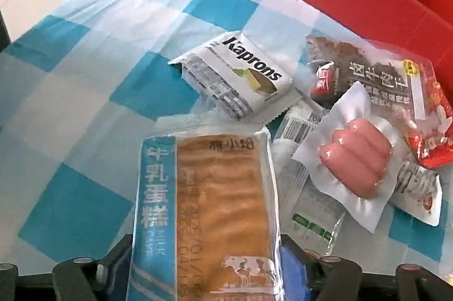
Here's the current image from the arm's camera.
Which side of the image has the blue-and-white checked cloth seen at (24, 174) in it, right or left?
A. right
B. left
B
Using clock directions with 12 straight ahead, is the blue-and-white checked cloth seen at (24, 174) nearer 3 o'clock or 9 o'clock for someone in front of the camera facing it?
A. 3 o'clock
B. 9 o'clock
A
